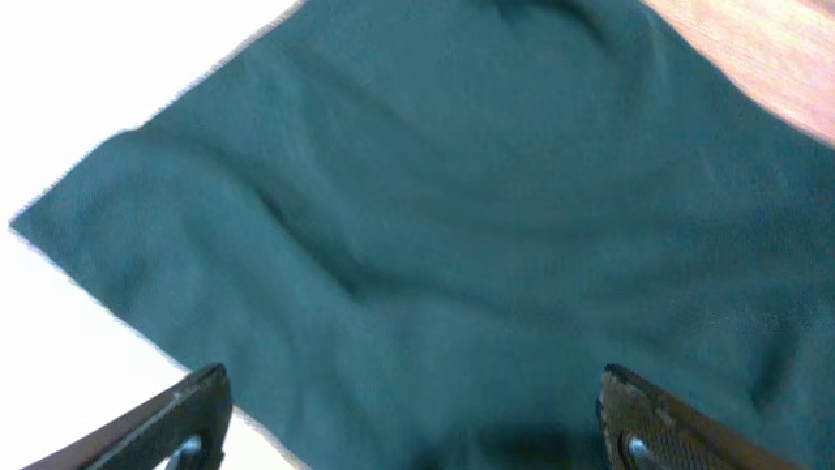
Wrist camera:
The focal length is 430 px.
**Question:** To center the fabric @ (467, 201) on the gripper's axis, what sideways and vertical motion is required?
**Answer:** It's 3.0 cm to the right and 2.3 cm down in the gripper's frame.

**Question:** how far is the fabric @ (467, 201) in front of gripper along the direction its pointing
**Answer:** About 17.2 cm, forward only.

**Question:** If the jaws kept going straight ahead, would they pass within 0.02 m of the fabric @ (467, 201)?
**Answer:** No.

